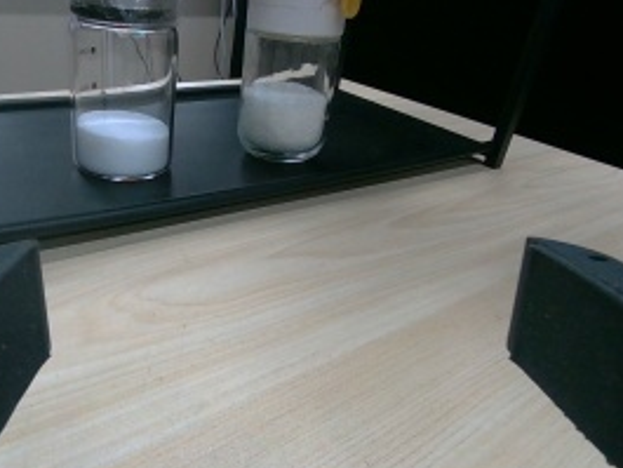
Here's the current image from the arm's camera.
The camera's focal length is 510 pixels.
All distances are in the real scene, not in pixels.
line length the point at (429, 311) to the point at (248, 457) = 11 centimeters
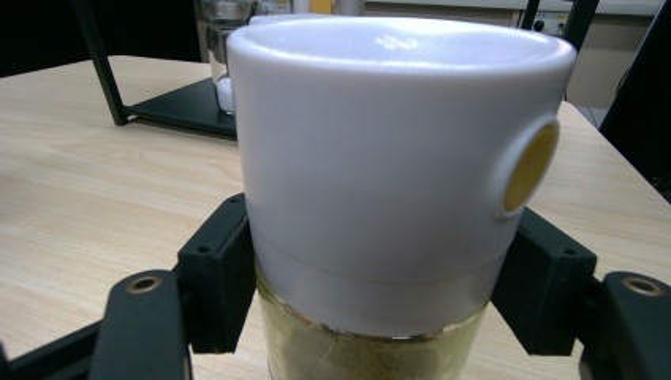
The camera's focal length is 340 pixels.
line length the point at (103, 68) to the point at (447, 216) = 39 centimeters
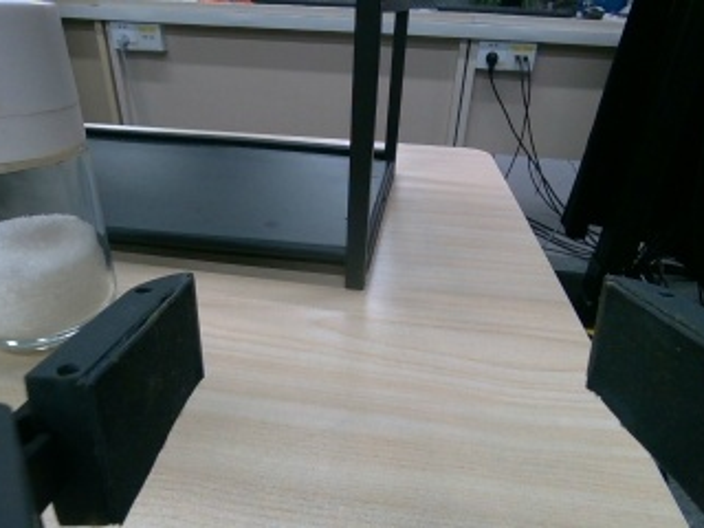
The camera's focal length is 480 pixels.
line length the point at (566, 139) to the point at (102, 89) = 160 centimeters
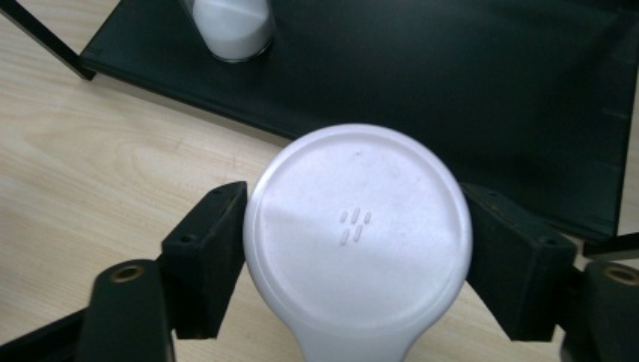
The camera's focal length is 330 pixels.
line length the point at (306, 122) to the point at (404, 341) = 18 centimeters
